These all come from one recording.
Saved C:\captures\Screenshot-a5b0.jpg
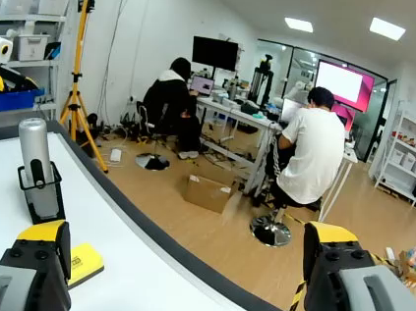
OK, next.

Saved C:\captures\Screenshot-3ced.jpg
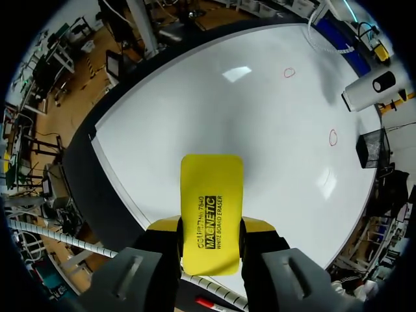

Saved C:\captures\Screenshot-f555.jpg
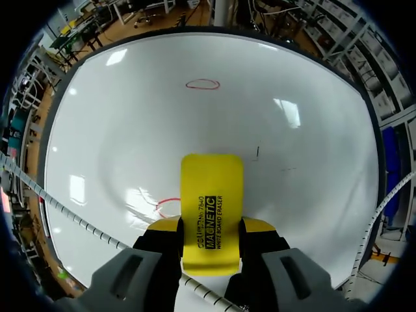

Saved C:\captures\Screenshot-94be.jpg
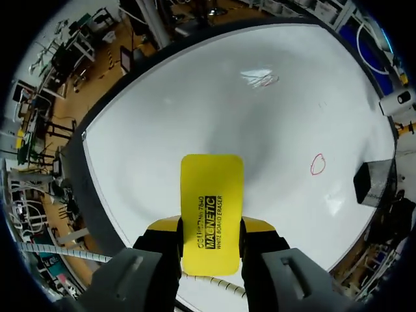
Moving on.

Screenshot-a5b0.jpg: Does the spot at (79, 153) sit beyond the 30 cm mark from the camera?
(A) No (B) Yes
B
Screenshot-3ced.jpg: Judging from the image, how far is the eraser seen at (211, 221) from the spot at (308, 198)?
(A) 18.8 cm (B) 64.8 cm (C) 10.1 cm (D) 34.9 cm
A
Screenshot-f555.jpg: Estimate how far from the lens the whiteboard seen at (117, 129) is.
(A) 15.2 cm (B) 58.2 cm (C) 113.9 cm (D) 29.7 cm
A
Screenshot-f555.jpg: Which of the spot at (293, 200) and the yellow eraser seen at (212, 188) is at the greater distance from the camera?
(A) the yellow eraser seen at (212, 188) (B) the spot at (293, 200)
B
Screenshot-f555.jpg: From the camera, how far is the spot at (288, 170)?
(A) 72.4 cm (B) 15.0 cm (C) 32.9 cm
B
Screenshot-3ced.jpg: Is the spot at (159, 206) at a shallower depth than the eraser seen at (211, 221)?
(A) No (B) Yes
A
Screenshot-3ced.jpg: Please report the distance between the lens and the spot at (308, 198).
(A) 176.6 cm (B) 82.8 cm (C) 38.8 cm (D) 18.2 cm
D
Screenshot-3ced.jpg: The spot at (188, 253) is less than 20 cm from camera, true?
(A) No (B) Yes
B
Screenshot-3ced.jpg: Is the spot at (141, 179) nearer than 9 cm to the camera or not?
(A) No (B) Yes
A
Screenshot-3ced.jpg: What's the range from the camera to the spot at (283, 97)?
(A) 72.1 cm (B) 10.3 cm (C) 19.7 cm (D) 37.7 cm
C
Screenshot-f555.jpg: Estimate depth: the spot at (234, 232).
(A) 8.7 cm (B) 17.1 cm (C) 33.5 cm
A
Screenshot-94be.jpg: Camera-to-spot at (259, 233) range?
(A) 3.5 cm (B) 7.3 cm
B
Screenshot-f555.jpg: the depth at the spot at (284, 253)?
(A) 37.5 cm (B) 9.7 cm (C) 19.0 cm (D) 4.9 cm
D
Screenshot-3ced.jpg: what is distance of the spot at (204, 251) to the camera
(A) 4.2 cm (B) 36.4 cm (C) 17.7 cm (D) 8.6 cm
D
